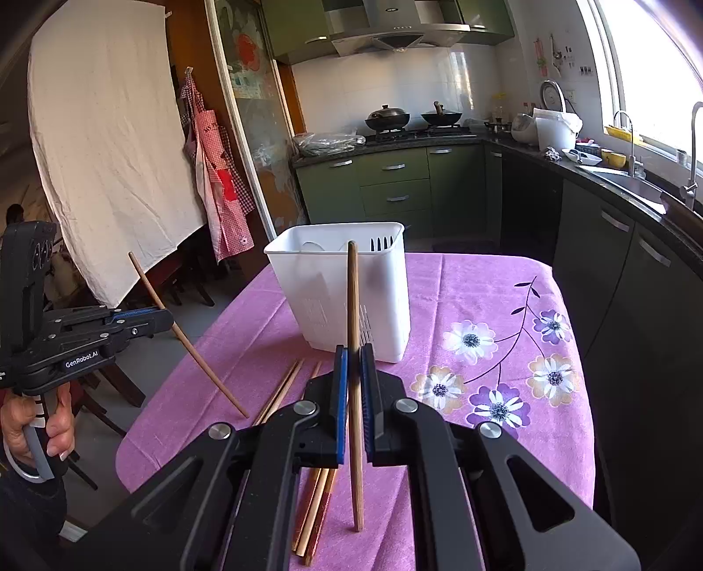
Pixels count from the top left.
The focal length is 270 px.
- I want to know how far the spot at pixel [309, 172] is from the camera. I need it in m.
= 1.7
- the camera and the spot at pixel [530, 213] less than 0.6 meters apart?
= no
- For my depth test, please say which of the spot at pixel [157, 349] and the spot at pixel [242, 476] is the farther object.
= spot at pixel [157, 349]
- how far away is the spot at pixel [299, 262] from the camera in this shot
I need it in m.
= 0.3
